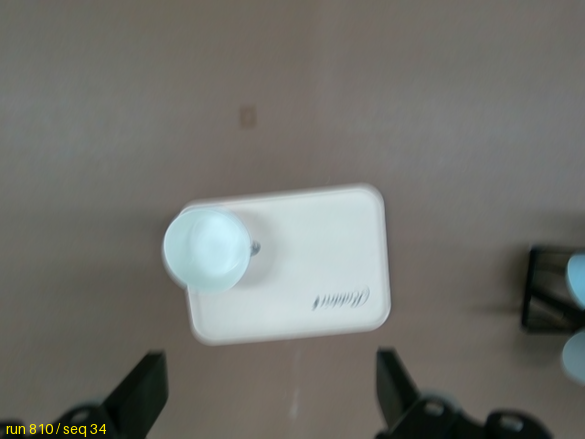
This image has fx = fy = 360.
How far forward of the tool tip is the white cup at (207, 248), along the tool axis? Approximately 35.8 centimetres.
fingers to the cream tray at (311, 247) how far Around 37.4 centimetres to the cream tray at (311, 247).
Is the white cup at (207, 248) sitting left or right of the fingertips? Hmm, left.
